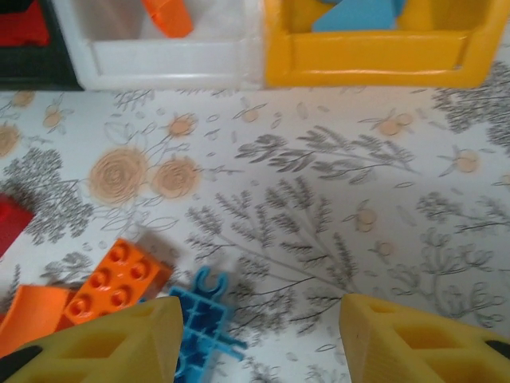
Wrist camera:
Which way does the orange brick at pixel (x=128, y=274) slide in the picture if it's pulled away from the blue plastic lego brick at pixel (x=351, y=15), right or left? Answer: left
Is it untrue that the blue plastic lego brick at pixel (x=351, y=15) is not right of the orange brick at pixel (x=128, y=274)? Answer: yes
Dragging the white bin at pixel (x=119, y=51) to the right in the image: toward the centre or away from the centre? Answer: toward the centre
To slide the white bin at pixel (x=119, y=51) toward the centre of the photo, which side of it should I push, left or right? Answer: left
